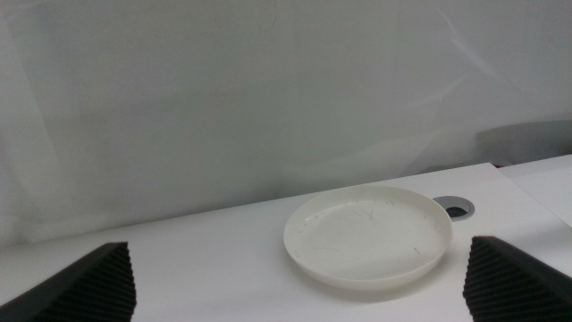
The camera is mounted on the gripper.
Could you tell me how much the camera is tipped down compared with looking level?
~21 degrees
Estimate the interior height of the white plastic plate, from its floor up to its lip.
~16 millimetres
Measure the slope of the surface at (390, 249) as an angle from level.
~2 degrees
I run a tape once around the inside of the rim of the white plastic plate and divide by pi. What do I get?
~179 millimetres
